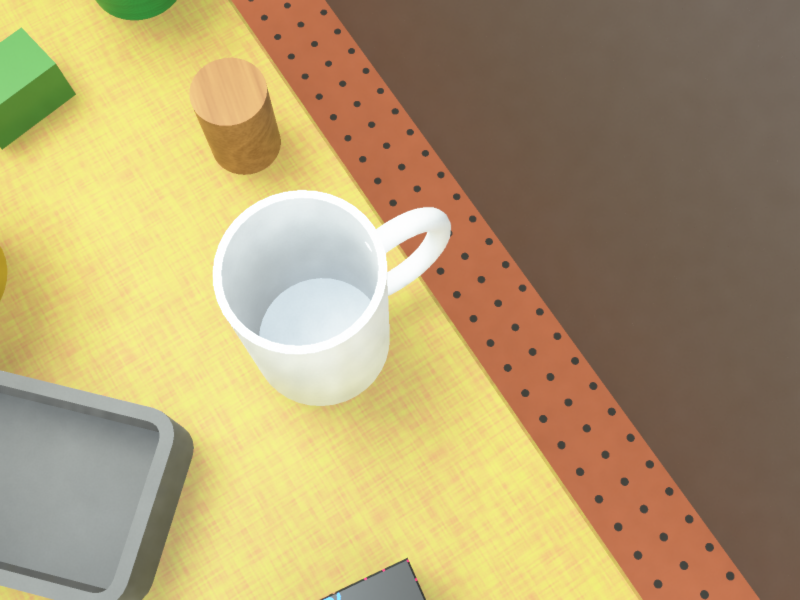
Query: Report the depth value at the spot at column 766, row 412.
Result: 30.1 inches
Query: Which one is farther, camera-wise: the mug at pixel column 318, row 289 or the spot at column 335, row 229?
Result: The mug at pixel column 318, row 289
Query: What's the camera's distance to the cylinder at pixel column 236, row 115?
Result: 15.8 inches
